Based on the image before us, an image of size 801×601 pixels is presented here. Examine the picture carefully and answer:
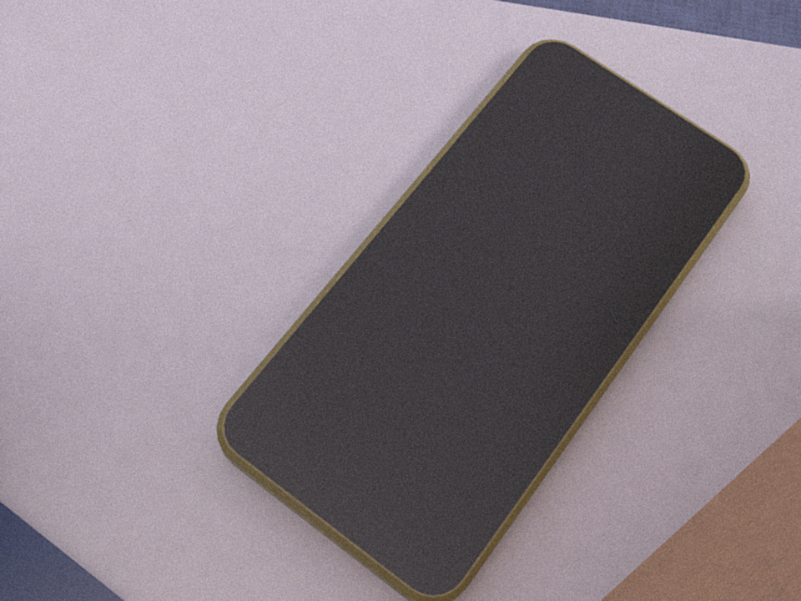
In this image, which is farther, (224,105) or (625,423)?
(224,105)

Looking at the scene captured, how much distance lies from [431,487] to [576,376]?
47 mm

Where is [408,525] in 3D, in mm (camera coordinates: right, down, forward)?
(2, 53, 264)

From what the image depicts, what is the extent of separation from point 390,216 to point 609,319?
63mm

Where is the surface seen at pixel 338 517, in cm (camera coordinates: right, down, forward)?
(-1.5, 5.2, 26.3)

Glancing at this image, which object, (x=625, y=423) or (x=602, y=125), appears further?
(x=602, y=125)

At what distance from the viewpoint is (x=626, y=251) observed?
0.293 metres

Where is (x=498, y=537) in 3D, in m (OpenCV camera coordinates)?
(0.023, 0.056, 0.265)

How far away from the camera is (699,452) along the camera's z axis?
283 millimetres

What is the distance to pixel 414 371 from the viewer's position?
27.8 centimetres

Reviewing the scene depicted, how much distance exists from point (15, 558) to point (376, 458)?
88mm

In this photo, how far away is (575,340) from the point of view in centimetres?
28.3

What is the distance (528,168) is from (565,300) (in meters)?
0.039

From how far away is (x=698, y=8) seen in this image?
4.840 feet

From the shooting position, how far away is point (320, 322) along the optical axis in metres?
0.281

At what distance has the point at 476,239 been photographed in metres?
0.292

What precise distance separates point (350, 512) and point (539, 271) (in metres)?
0.080

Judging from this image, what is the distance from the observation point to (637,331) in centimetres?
28.5

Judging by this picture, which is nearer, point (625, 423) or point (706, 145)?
point (625, 423)

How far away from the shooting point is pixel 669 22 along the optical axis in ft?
4.806

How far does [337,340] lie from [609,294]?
0.072 meters
